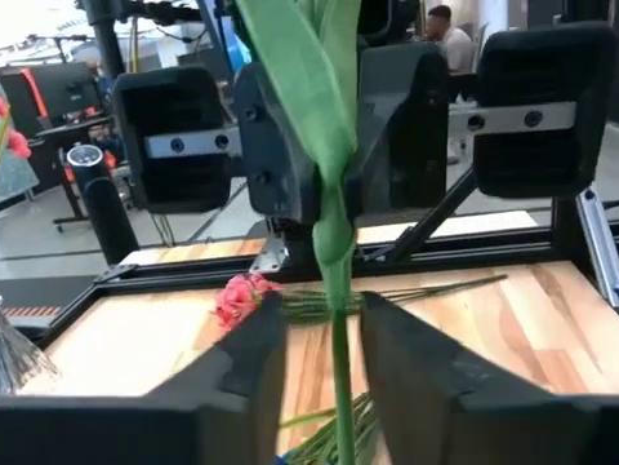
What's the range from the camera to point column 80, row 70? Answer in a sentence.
Point column 80, row 70 sits 383.1 cm from the camera.
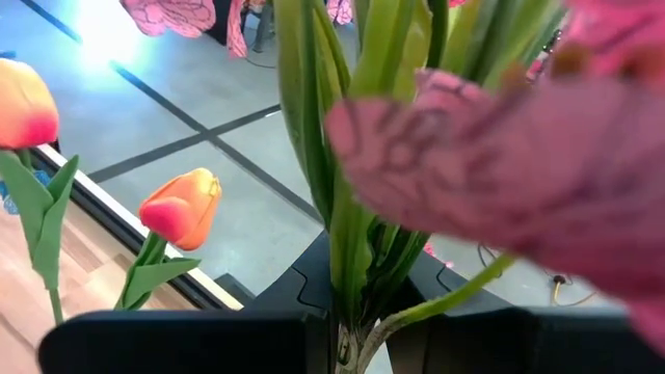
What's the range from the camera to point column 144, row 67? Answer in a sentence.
Point column 144, row 67 sits 235.7 cm from the camera.
